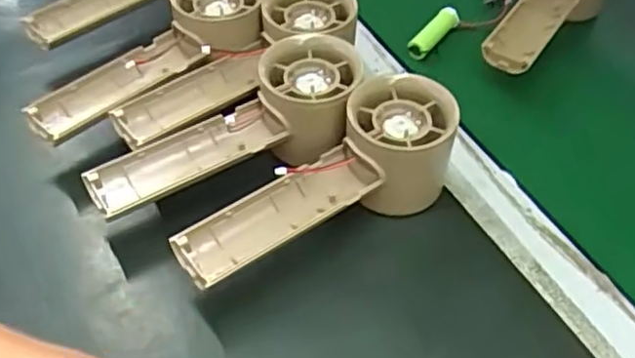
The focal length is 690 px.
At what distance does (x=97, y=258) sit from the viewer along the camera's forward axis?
1.160 ft

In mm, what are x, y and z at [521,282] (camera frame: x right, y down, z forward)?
(104, 53, 347)

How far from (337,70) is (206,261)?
13.1cm

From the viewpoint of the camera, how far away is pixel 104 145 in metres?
0.401

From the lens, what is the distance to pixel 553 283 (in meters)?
0.347

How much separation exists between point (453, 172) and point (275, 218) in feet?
0.363

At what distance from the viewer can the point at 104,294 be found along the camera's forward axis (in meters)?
0.341

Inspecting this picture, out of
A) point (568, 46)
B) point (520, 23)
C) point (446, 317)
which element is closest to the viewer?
point (446, 317)

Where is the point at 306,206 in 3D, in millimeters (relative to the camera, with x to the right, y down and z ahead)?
(-5, 14, 349)

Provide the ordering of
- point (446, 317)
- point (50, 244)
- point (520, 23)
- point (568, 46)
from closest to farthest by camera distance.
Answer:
point (446, 317)
point (50, 244)
point (520, 23)
point (568, 46)

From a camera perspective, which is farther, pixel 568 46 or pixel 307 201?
pixel 568 46

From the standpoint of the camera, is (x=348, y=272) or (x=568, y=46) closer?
(x=348, y=272)

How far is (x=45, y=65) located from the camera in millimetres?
430

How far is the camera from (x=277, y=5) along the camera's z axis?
421 millimetres

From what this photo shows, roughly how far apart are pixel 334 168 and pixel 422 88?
6.5 centimetres

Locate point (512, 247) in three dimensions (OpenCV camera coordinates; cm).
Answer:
(10.3, 3.6, 36.2)

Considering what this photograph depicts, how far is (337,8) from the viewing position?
425mm

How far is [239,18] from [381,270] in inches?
6.92

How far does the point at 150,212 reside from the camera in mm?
388

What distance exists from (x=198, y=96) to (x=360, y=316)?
164mm

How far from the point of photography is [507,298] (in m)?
0.335

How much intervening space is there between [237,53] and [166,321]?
0.169m

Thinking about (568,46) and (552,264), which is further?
(568,46)
